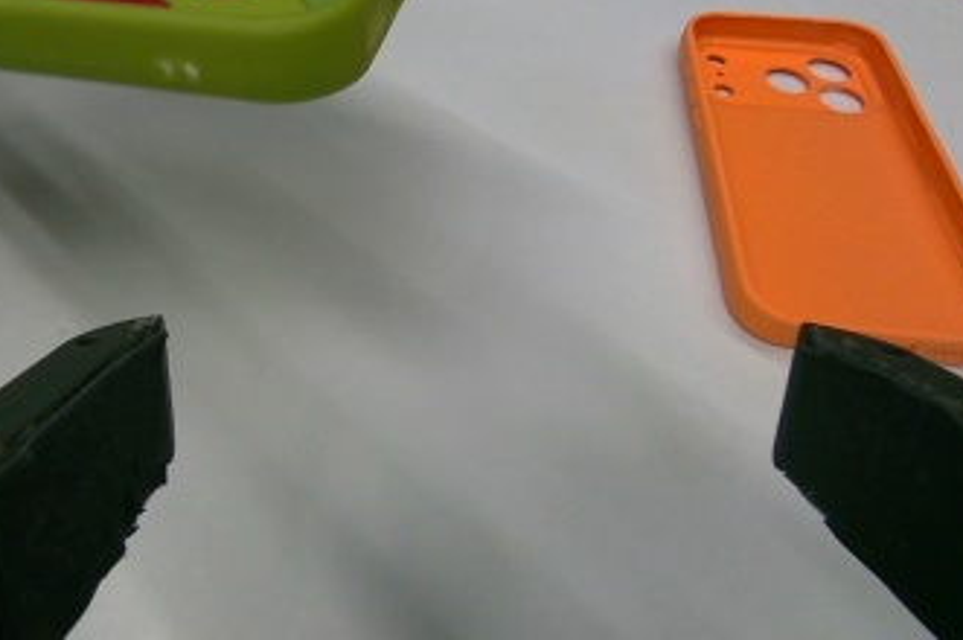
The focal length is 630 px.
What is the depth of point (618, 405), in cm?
16.1
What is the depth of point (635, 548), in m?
0.139
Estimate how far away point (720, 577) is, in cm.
13.5
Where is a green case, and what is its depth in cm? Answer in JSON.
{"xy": [129, 10], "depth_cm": 10.8}
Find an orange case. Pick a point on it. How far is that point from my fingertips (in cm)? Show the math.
Where the fingertips would meet: pixel (460, 327), depth: about 11.2 cm
Orange case: pixel (836, 184), depth: about 20.7 cm
Ahead = object depth - fingertip depth = 20.7 - 11.2 = 9.5 cm
Right of the fingertips: about 13.1 cm
Down from the fingertips: about -4.1 cm
Straight-line distance = sqrt(ahead^2 + right^2 + down^2) = sqrt(9.5^2 + 13.1^2 + (-4.1)^2) = 16.7 cm
